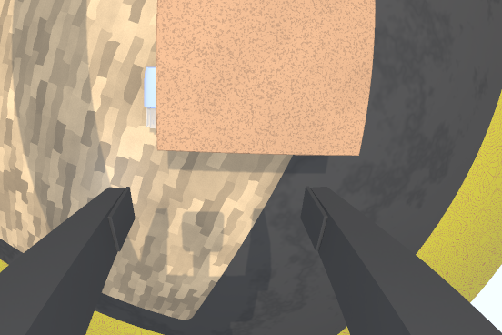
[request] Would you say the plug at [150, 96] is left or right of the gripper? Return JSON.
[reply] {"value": "left"}
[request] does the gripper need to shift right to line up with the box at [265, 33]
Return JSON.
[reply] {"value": true}
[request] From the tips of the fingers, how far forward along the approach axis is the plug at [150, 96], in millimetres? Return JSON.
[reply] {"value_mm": 88}
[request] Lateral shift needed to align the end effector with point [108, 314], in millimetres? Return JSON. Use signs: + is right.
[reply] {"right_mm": -145}
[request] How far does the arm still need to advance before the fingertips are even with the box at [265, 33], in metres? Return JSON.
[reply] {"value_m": 0.054}
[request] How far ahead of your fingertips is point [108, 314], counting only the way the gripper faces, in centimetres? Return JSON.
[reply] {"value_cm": 10.2}
